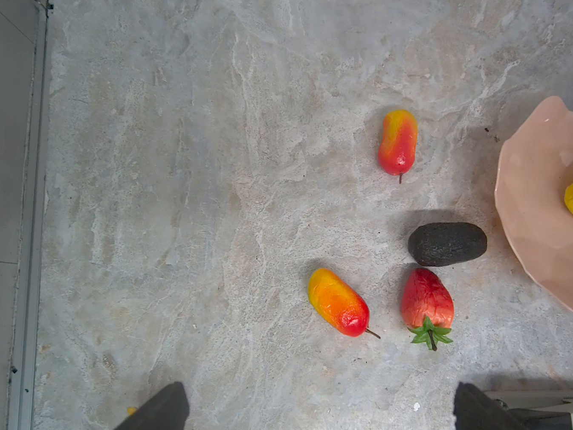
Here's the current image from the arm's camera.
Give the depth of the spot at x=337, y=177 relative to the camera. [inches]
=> roughly 14.5 inches
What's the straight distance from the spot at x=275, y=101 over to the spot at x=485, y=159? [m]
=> roughly 0.297 meters
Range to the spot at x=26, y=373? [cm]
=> roughly 37.4 centimeters
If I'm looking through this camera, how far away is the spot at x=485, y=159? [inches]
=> roughly 14.3 inches
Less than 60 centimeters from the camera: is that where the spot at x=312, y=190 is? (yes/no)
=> yes
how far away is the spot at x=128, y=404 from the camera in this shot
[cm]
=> roughly 35.3 centimeters
